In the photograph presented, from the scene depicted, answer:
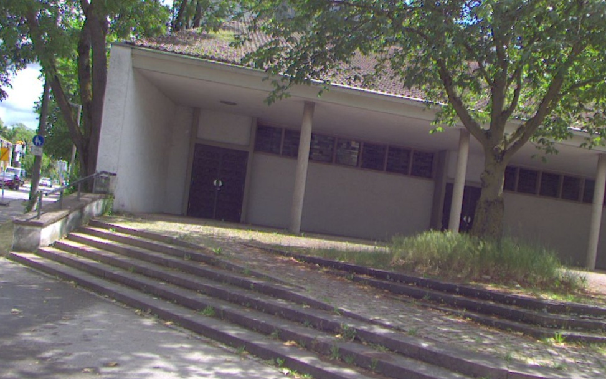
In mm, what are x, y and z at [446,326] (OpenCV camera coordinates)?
(1629, 1483, 6757)

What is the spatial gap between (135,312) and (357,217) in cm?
1573

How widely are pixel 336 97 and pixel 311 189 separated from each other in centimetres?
611

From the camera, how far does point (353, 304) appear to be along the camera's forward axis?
7266mm

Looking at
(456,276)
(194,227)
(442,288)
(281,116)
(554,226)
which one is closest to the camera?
(442,288)

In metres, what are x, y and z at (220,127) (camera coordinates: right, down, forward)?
(-2.74, -2.00, 21.36)

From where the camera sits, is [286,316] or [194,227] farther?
[194,227]

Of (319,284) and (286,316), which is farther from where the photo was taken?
(319,284)

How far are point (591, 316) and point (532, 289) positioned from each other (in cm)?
147

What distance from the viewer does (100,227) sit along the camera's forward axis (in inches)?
524

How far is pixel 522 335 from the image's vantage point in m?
6.60

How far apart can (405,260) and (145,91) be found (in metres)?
9.95

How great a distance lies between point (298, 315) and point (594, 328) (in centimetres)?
353

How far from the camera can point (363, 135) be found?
2171cm

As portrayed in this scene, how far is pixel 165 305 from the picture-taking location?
7.66 m

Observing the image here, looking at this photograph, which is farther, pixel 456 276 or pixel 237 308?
pixel 456 276

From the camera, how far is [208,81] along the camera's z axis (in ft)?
54.2

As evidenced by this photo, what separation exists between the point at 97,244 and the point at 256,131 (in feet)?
34.6

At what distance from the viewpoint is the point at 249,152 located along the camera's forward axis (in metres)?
21.4

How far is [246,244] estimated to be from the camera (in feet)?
39.4

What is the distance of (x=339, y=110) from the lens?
17704 millimetres

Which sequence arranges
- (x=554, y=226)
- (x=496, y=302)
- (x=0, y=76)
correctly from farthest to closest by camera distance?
(x=554, y=226), (x=0, y=76), (x=496, y=302)

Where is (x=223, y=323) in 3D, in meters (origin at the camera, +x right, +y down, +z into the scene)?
(-0.89, 1.45, 6.93)
